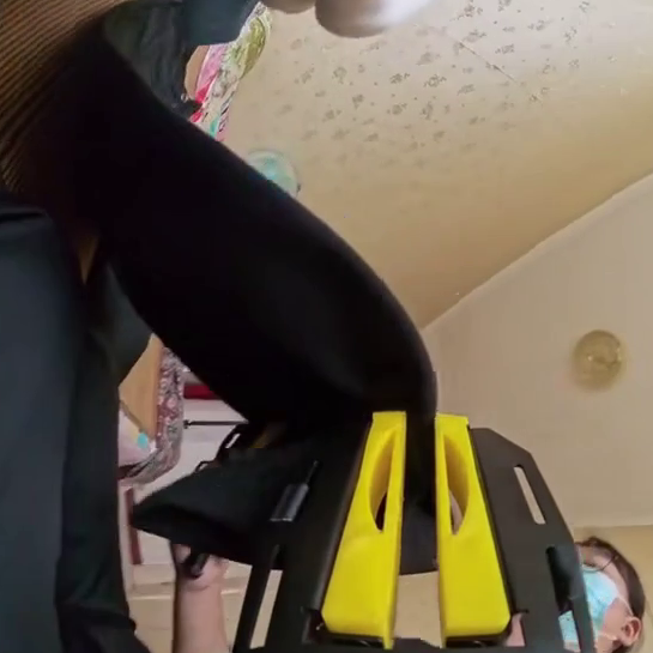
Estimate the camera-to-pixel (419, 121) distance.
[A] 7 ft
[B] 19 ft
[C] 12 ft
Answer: [A]
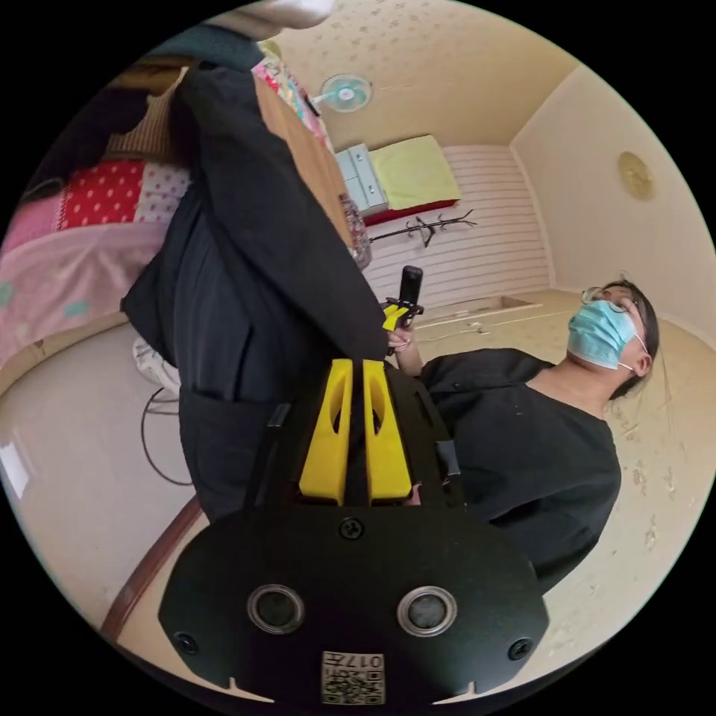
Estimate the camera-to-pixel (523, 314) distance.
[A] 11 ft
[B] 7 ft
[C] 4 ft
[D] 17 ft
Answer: [B]
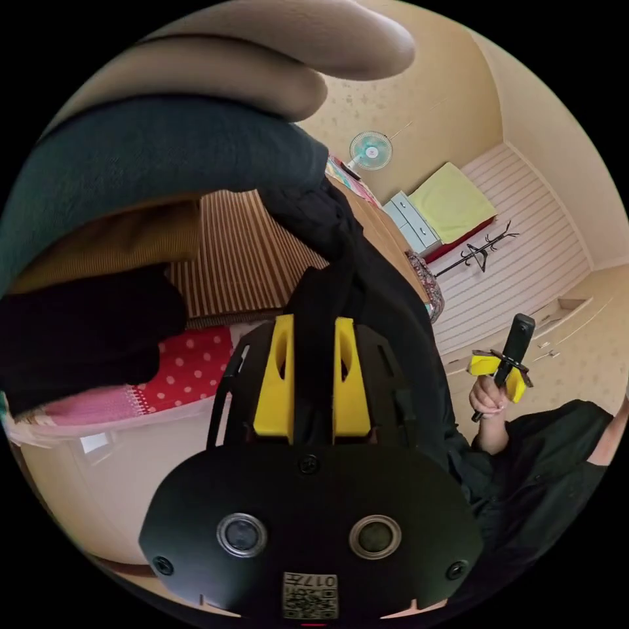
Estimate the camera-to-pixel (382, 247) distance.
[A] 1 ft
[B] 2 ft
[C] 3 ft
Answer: [C]
